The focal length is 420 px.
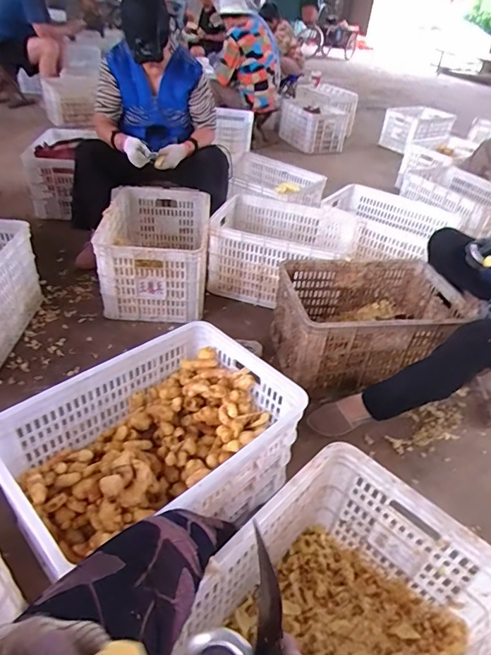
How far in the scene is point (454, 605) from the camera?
0.734 m

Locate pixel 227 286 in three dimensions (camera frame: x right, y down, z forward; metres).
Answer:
(-0.066, -0.149, 1.557)

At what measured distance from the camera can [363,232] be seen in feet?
5.381

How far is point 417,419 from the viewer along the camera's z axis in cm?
120.9

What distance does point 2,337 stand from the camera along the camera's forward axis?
1188 millimetres

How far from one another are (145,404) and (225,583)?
1.429 ft

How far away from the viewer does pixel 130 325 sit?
1.427m

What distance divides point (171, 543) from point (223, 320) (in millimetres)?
1065

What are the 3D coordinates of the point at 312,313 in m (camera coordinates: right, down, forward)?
(0.234, -0.048, 1.474)

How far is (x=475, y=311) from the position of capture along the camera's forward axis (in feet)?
3.971

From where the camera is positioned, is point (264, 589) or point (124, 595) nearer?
point (264, 589)

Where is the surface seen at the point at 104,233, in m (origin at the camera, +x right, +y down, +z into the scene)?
(-0.462, -0.305, 1.385)

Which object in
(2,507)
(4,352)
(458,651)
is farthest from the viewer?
(4,352)

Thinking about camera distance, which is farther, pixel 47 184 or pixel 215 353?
pixel 47 184

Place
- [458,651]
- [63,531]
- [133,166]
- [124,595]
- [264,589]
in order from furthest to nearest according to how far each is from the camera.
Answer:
[133,166]
[63,531]
[458,651]
[124,595]
[264,589]

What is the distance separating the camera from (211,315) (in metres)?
1.546

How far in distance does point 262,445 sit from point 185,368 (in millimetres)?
327

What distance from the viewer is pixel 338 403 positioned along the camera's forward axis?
1.165 m

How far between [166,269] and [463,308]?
35.48 inches

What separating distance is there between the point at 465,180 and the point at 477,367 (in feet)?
5.209

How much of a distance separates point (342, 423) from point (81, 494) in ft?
2.186

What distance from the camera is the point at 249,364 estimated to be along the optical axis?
969mm
